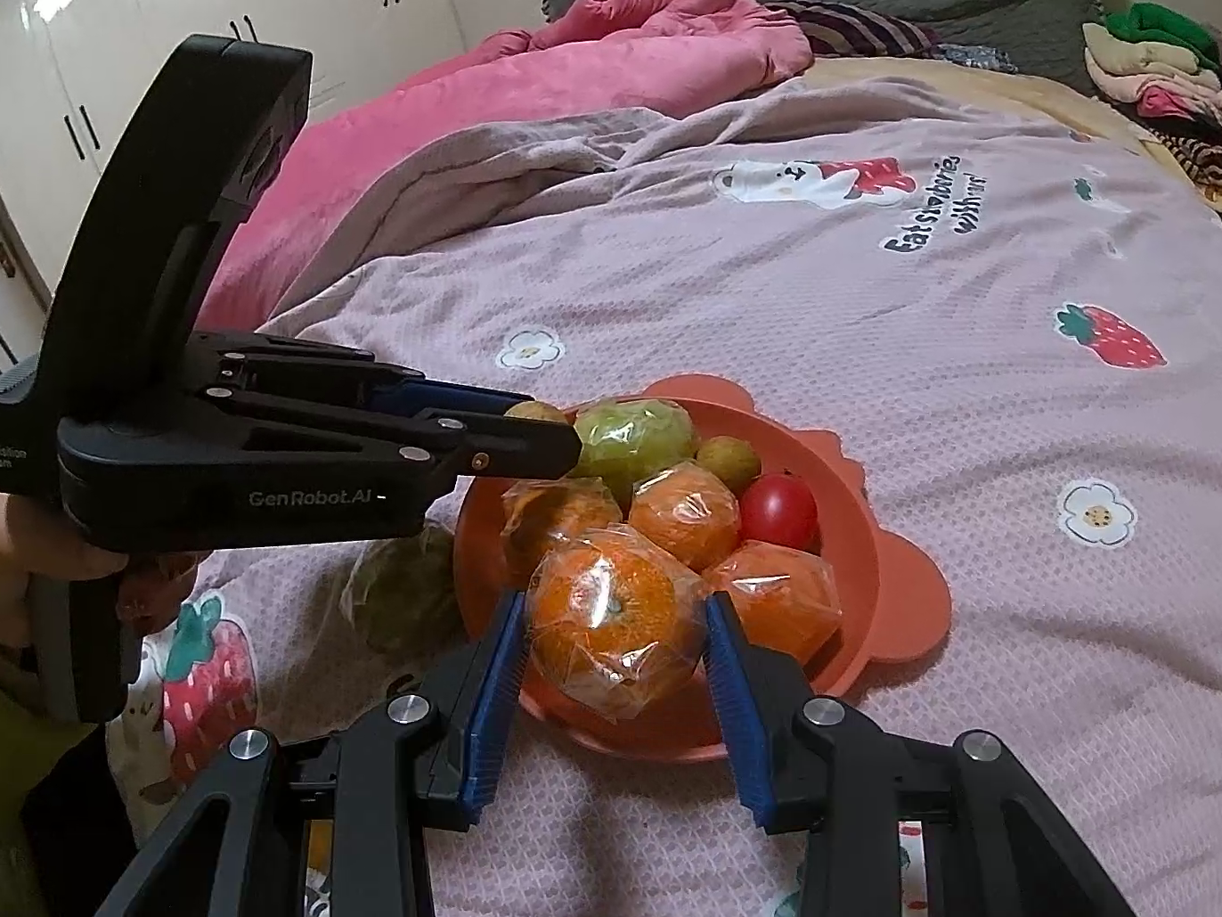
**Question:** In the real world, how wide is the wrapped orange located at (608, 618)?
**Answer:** About 3.9 centimeters, judging by the image.

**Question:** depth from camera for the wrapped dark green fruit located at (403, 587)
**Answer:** About 16.8 centimeters from the camera.

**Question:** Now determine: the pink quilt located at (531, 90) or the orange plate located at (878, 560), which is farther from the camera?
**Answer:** The pink quilt lies farther out.

